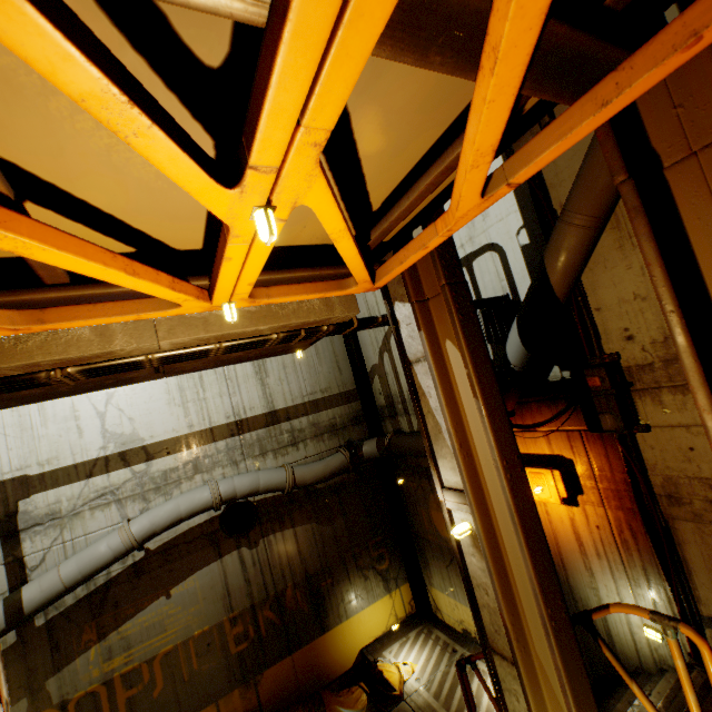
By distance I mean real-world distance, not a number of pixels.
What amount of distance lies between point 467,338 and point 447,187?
114 centimetres

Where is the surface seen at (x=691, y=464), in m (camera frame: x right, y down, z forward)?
(3.78, 1.22, 4.02)

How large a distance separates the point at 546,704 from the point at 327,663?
23.9 ft

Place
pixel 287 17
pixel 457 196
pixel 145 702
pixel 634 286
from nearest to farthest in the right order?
pixel 287 17, pixel 457 196, pixel 634 286, pixel 145 702

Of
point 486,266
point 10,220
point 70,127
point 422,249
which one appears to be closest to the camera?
point 10,220

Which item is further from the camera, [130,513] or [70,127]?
[130,513]

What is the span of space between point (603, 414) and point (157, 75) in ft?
16.9

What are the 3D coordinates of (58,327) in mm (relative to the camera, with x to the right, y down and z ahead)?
(-1644, -157, 1967)

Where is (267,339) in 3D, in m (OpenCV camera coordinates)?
(-0.94, -0.17, 3.78)

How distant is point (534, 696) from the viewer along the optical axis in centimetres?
297

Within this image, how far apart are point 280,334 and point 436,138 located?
2524 mm

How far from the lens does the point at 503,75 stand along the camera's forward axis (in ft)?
3.36

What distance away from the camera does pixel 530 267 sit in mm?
5230

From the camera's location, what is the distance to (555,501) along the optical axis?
211 inches

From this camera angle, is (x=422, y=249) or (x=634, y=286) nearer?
(x=422, y=249)

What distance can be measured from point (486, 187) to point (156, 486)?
8473 mm

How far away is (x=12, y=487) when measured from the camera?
21.8 feet

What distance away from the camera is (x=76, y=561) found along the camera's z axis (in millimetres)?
5957

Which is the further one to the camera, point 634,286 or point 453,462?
point 634,286

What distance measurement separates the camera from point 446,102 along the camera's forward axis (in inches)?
62.3

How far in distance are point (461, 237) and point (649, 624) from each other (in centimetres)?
619

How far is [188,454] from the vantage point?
8016mm

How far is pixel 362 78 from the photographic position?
4.40 ft
